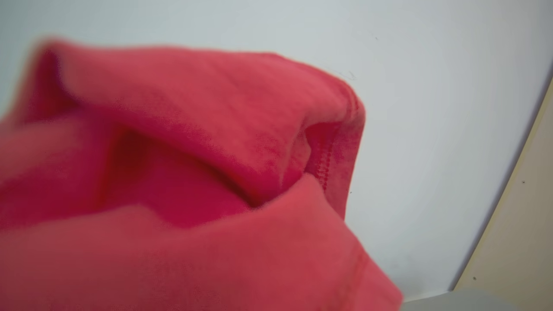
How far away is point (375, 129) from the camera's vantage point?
0.51 m

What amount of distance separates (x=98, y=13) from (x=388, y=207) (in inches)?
30.00

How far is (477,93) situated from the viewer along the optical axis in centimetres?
57.4

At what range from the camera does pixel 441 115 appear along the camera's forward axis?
22.19 inches

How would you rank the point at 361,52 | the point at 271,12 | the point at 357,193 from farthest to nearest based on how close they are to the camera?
1. the point at 357,193
2. the point at 361,52
3. the point at 271,12

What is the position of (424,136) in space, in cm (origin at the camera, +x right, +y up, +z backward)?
(40.9, 9.8, -57.0)

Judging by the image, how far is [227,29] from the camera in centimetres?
37.5

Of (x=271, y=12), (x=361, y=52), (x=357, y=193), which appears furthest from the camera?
(x=357, y=193)

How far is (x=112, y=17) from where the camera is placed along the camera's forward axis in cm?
32.6

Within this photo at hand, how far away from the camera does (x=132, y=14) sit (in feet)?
1.09

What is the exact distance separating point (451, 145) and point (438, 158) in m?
0.05

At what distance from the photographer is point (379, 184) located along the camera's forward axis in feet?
1.85

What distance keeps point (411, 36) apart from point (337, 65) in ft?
0.69

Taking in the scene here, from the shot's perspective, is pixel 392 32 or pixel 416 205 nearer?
pixel 392 32

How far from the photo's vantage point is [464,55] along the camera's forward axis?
20.74 inches

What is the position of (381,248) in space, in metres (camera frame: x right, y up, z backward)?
(0.312, -0.227, -0.613)

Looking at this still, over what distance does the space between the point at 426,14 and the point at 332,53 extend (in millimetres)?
268

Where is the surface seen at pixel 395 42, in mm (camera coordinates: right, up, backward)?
(276, 300, -472)

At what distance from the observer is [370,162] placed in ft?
1.75

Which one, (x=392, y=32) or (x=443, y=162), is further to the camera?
(x=443, y=162)

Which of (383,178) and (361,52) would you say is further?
(383,178)

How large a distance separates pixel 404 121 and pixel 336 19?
0.30m

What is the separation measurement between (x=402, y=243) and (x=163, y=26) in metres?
0.81
